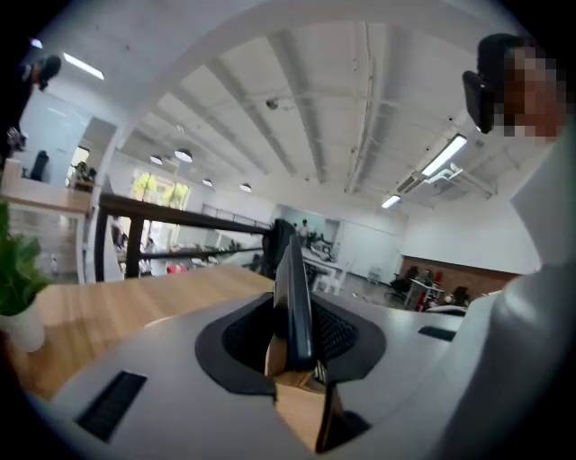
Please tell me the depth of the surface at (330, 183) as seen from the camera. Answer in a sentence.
The camera is separated from the surface at (330, 183) by 5.78 m.
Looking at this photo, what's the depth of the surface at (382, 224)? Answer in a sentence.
The range from the camera to the surface at (382, 224) is 4.94 m.
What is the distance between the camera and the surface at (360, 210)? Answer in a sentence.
Measured from the camera, the surface at (360, 210) is 5.30 m away.
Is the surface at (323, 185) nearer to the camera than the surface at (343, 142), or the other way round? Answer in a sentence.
Of the surface at (343, 142) and the surface at (323, 185), the one in front from the camera's view is the surface at (343, 142).
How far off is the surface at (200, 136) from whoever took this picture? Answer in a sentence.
In this image, the depth of the surface at (200, 136) is roughly 4.12 m.
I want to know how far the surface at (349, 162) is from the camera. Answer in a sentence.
Along the camera's viewing axis, the surface at (349, 162) is 3.67 m out.
